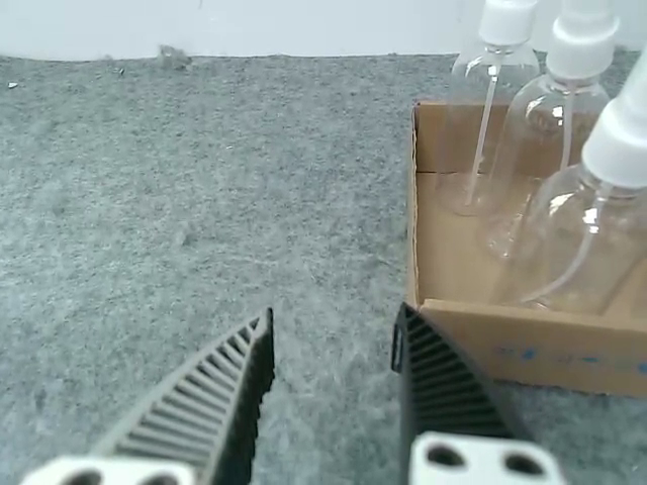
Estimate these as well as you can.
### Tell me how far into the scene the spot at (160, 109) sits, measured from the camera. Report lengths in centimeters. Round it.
43 centimeters or so.

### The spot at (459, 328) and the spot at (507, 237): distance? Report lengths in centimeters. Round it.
roughly 12 centimeters

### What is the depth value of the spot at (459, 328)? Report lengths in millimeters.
Close to 215 millimeters.

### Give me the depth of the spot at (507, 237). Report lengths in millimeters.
Somewhere near 306 millimeters.

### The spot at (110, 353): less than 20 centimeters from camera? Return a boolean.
False

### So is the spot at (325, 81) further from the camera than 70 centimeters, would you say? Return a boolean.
False

